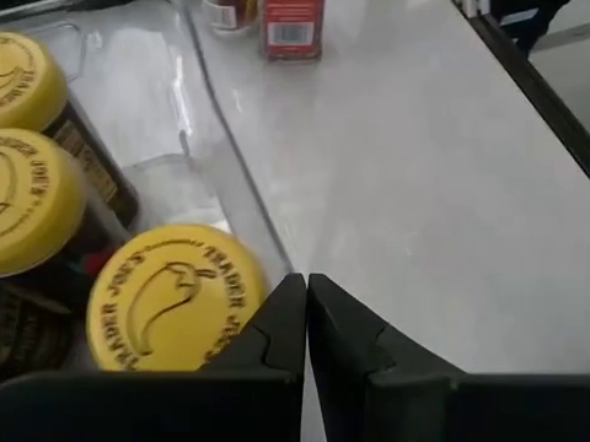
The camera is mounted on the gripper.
The spot at pixel (x=164, y=130) appears at a camera distance of 27.3 centimetres.
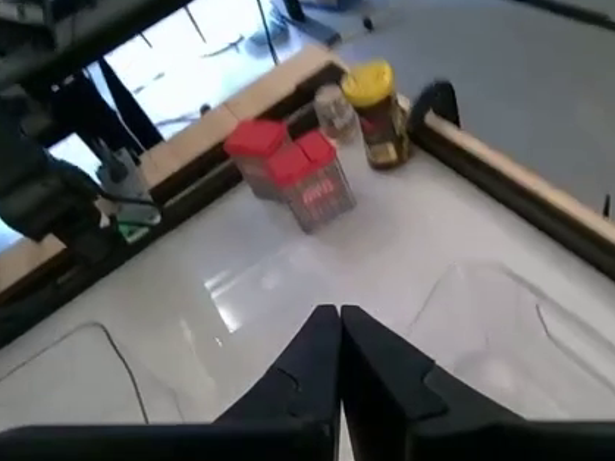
The spot at pixel (x=555, y=104) appears at a camera distance of 165.8 centimetres.
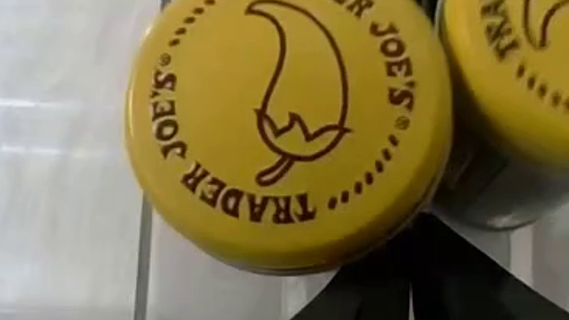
The spot at pixel (x=253, y=283) appears at a camera distance of 18.1 centimetres.
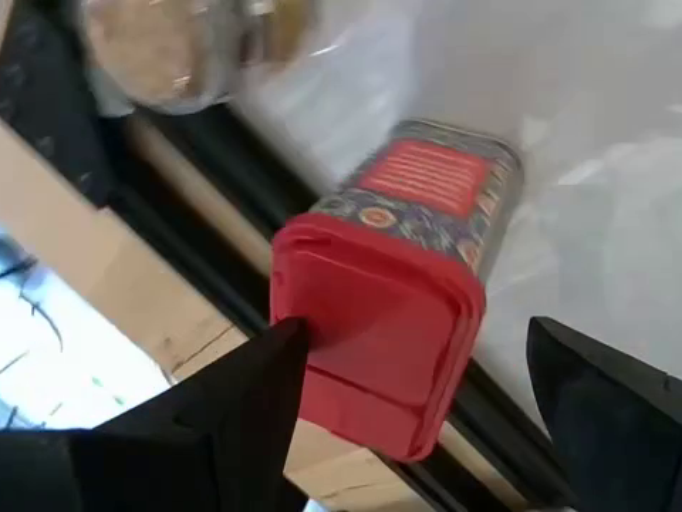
The spot at pixel (x=631, y=228) appears at a camera distance of 14.4 centimetres.
